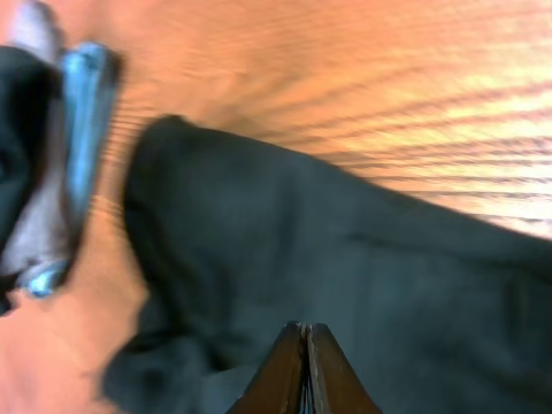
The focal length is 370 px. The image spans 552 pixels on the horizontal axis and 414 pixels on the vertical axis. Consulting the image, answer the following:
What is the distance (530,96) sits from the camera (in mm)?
136

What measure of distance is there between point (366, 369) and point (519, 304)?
67 millimetres

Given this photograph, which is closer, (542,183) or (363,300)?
(542,183)

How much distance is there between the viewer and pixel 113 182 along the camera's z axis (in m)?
0.39

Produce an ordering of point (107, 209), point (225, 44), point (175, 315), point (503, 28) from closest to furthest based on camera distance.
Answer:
point (503, 28), point (175, 315), point (225, 44), point (107, 209)

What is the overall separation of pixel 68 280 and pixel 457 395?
43.2cm

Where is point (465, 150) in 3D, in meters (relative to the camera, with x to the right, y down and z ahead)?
(0.080, -0.024, 0.151)

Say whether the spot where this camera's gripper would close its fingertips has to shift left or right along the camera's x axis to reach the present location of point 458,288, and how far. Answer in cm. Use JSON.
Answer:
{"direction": "right", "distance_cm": 6.2}

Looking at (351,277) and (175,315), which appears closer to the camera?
(351,277)

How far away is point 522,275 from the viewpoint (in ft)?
0.41

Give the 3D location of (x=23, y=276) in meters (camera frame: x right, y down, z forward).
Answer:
(-0.265, 0.074, 0.414)

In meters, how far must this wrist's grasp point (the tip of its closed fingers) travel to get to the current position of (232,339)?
0.13

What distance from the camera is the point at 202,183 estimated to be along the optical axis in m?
0.22

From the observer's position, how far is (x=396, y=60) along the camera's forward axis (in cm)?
18.0

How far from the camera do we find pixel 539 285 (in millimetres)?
121

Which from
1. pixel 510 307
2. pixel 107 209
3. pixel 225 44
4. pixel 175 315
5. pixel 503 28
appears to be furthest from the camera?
pixel 107 209

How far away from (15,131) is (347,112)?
0.33 meters

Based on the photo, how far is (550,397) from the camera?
0.367ft

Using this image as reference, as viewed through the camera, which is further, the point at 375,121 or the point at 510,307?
the point at 375,121

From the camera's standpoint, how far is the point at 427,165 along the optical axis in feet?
0.53

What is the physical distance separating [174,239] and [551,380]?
199 millimetres

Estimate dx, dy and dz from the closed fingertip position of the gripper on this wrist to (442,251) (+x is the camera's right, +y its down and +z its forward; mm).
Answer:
(58, -17, 48)

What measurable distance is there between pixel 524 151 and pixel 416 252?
57 millimetres

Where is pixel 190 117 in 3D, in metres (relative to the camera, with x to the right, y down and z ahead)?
(-0.068, -0.072, 0.306)

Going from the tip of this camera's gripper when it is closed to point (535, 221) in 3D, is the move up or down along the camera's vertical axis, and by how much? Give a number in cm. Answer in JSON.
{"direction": "up", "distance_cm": 2.9}

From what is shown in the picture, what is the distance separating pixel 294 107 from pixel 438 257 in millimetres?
126

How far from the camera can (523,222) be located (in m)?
0.13
